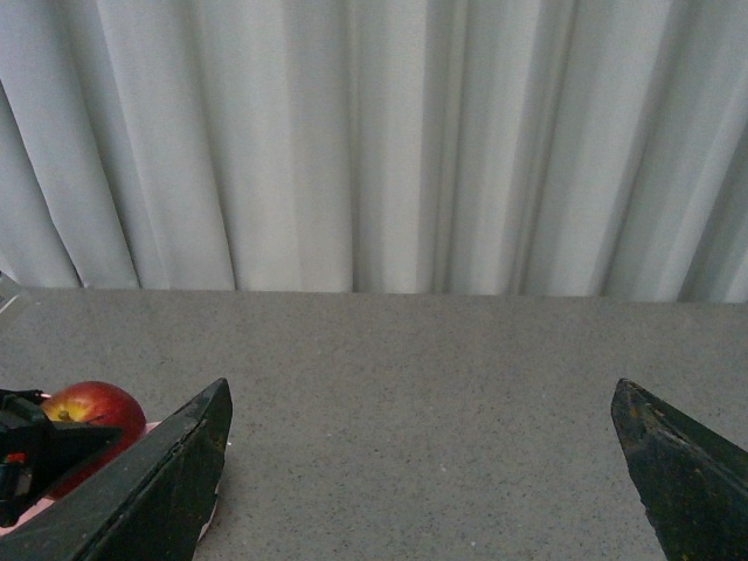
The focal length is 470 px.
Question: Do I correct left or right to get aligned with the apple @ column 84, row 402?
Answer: Looks like left.

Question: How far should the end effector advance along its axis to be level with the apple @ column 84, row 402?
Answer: 15.3 cm from the fingertips.

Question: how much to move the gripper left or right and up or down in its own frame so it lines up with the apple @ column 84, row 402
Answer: You'd move 20.3 cm left and 15.3 cm down.

